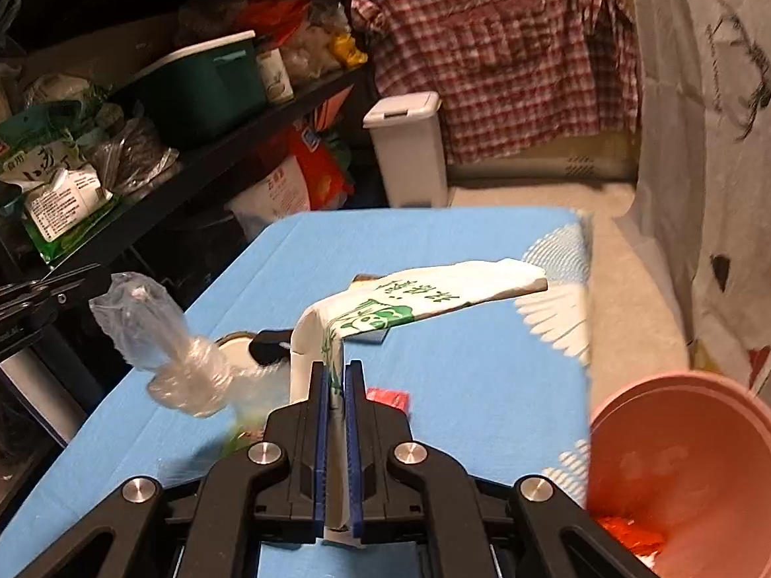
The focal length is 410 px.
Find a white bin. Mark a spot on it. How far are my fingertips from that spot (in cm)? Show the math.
Where the fingertips would meet: at (338, 388), depth ≈ 12.9 cm
White bin: at (403, 125), depth ≈ 100.5 cm
Forward = object depth - fingertip depth = 100.5 - 12.9 = 87.6 cm
Right of the fingertips ≈ 17.7 cm
Down from the fingertips ≈ -43.4 cm
Total distance = √(forward² + right² + down²) = √(87.6² + 17.7² + (-43.4)²) = 99.4 cm
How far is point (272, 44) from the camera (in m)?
0.734
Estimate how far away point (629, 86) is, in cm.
81.0
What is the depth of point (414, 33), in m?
1.023
